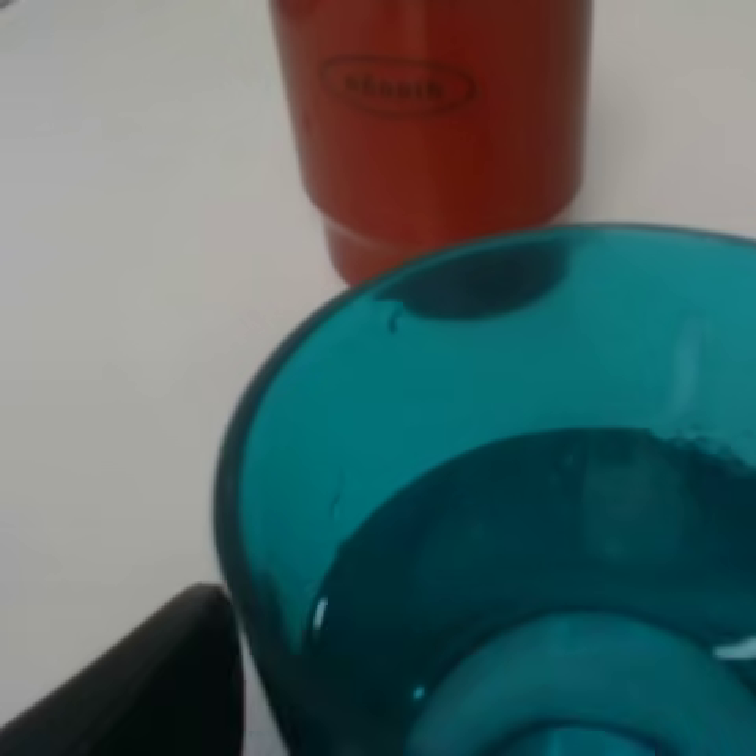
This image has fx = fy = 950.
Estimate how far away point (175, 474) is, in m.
0.215
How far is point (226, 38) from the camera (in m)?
0.415
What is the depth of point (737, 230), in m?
0.296
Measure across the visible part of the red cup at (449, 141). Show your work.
Actual span ≈ 7.4 cm
Edge pixels: (296, 141), (583, 141)
Span in pixels = 583 − 296 = 287 px
